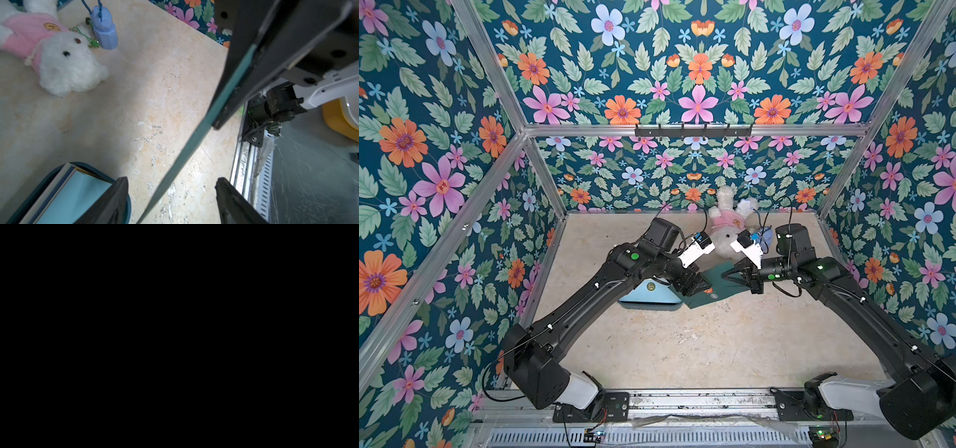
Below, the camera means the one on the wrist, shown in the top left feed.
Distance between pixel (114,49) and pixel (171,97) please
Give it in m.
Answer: Approximately 0.248 metres
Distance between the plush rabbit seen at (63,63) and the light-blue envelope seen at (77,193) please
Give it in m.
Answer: Approximately 0.240 metres
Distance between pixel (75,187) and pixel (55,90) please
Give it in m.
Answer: Approximately 0.185 metres
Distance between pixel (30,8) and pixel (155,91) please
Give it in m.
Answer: Approximately 0.347 metres
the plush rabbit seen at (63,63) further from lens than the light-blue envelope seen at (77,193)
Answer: Yes
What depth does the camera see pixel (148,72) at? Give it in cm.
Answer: Approximately 41.9 centimetres
